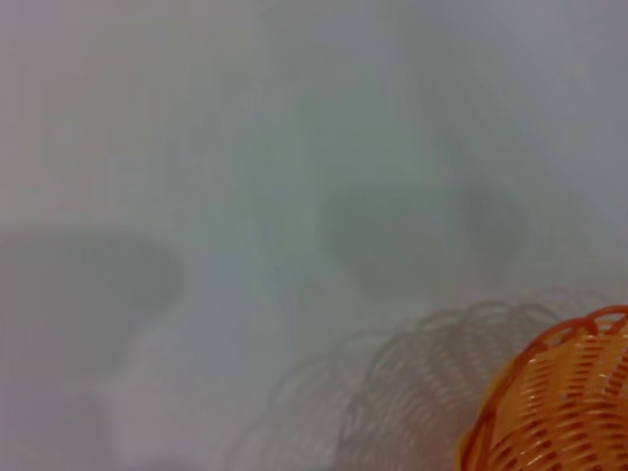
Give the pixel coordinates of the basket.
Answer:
(559, 413)

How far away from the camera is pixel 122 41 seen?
24.5cm

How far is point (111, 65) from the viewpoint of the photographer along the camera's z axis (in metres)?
0.240

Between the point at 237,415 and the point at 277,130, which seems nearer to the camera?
the point at 237,415

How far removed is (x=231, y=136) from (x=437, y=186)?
10.7cm

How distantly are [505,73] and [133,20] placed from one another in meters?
0.211

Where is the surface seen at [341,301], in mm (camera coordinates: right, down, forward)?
(14, 26, 249)

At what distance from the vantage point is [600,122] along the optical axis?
1.227 ft

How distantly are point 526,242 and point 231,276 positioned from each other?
0.534 feet

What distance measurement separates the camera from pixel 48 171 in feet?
0.703

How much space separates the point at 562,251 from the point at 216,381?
20.2cm

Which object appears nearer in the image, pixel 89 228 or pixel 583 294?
pixel 89 228

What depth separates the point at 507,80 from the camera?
348 millimetres

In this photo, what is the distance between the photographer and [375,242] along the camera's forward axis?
0.267 meters

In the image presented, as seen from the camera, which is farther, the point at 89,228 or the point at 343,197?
the point at 343,197

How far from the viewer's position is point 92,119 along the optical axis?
228 mm

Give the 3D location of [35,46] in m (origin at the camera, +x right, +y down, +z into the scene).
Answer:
(-0.103, -0.073, 0.229)

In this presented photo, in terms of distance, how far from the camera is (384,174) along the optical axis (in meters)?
0.283
